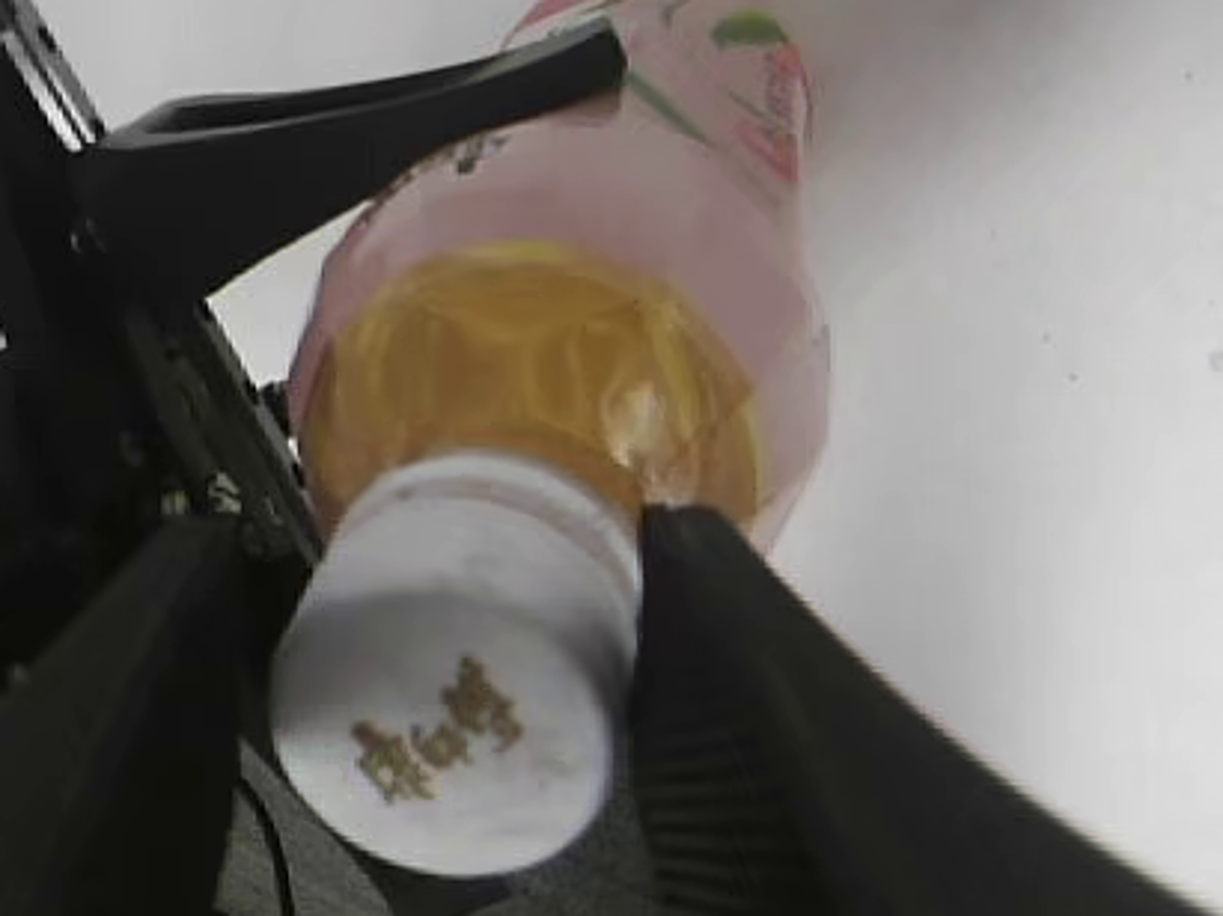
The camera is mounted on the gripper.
Scanning upward from the bottom edge of the image, which of the white cap @ column 453, row 667 or the bottle @ column 566, row 334 do you hit last?
=> The bottle.
Sliding a ruler held flat across the picture from its top edge downward, which of the white cap @ column 453, row 667 or the bottle @ column 566, row 334 does the ruler reach first?
=> The bottle.
